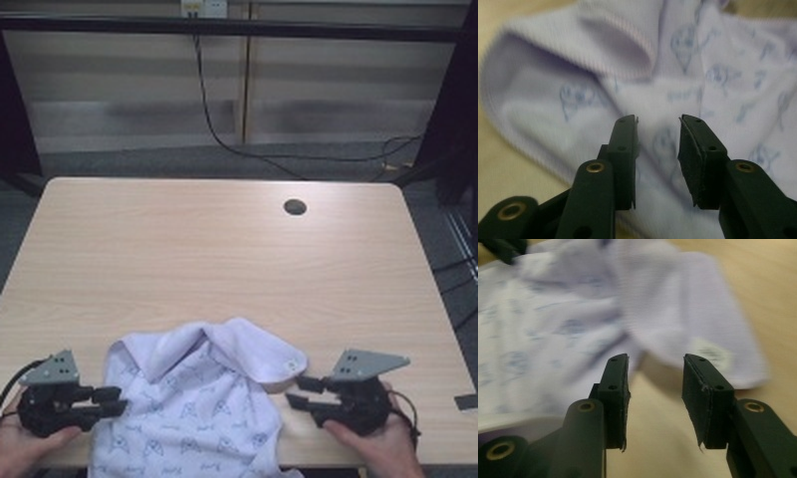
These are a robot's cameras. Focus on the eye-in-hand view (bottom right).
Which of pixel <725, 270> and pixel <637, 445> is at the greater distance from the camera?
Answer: pixel <725, 270>
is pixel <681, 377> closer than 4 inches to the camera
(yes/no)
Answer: no
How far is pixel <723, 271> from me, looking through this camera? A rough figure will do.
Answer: roughly 9 inches
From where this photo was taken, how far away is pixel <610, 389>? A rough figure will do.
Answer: roughly 3 inches
